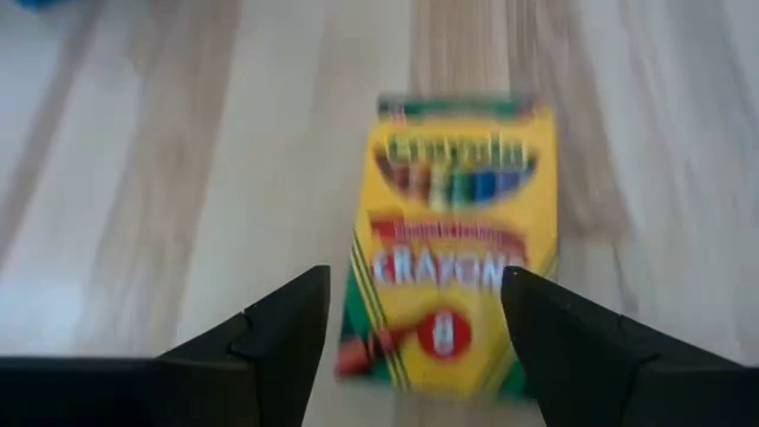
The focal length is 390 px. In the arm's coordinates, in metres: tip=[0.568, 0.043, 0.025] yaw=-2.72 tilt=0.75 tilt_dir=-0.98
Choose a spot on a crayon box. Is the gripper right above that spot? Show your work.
Crayon box: at (452, 243)
Going straight down, the gripper lands at: (418, 284)
Gap right in the image ≈ 0.011 m
Gap up in the image ≈ 0.012 m
Image right, in the arm's axes = (cos(yaw), sin(yaw)) = (cos(-2.72), sin(-2.72)) = (-0.912, -0.409)
Image up, in the arm's axes = (-sin(yaw), cos(yaw)) = (0.409, -0.912)
Move = gap right × image right + gap up × image up = 0.011 × (-0.912, -0.409) + 0.012 × (0.409, -0.912) = (-0.005, -0.015) m
Target = tip + move = (0.568, 0.043) + (-0.005, -0.015) = (0.563, 0.028) m
Distance to move = √((-0.005)² + (-0.015)²) = 0.016 m
Lined up (within 0.02 m)? 0.016 < 0.02, so yes
